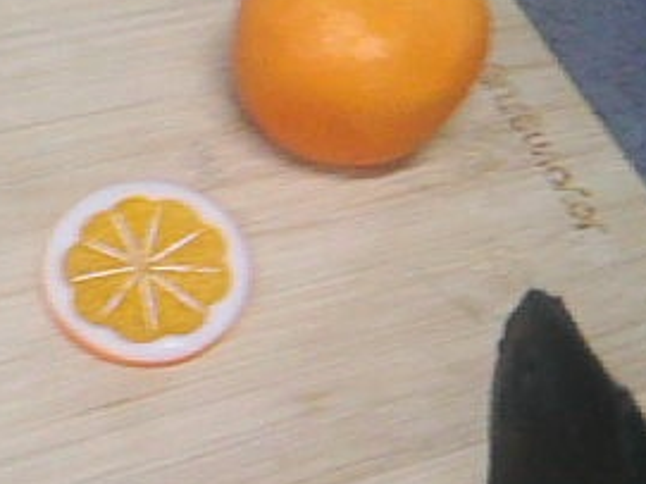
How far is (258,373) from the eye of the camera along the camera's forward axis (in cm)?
31.0

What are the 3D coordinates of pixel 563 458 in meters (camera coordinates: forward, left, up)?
(0.103, -0.020, -0.018)

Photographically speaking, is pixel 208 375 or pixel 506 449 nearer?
pixel 506 449

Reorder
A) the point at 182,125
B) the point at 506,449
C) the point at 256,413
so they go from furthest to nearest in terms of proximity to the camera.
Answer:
1. the point at 182,125
2. the point at 256,413
3. the point at 506,449

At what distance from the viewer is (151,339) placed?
0.303 metres

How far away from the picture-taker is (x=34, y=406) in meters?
0.289

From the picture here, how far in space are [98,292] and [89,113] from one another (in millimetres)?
66

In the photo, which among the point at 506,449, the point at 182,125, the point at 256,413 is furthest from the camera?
the point at 182,125

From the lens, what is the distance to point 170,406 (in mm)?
298

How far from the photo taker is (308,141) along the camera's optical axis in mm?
337

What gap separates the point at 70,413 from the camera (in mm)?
291

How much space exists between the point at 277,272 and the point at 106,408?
2.54 inches

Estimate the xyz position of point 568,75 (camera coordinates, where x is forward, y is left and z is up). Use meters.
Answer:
(0.415, -0.083, 0.058)

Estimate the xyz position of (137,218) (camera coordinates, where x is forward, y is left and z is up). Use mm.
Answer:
(325, 52, 7)

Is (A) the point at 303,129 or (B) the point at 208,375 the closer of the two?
(B) the point at 208,375

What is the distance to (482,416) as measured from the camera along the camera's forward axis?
317 millimetres

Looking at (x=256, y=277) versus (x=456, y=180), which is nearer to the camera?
(x=256, y=277)

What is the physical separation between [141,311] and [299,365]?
4.4cm

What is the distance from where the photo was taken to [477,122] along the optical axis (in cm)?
37.7

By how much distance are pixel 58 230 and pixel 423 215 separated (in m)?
0.108

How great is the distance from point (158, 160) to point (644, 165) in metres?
0.160

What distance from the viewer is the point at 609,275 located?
0.351 metres

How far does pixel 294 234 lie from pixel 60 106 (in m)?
0.081
